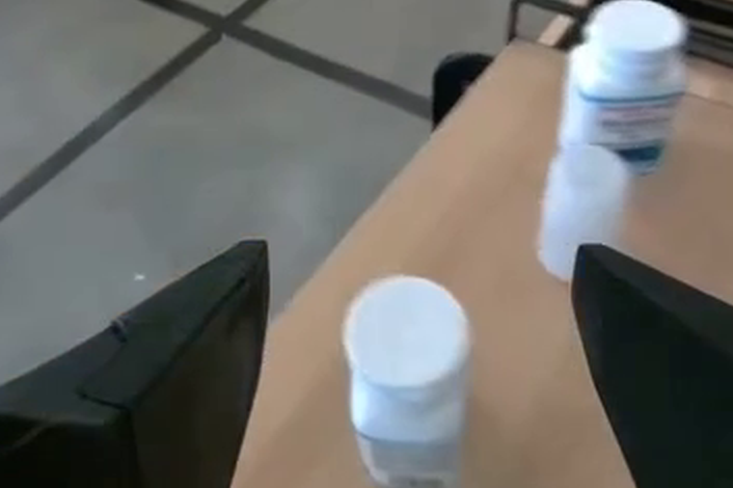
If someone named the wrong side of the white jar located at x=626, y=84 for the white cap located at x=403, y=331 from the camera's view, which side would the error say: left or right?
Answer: Right
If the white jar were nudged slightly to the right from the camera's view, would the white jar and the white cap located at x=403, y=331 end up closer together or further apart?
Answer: Further apart
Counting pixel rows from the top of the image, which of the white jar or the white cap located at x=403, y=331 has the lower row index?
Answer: The white jar
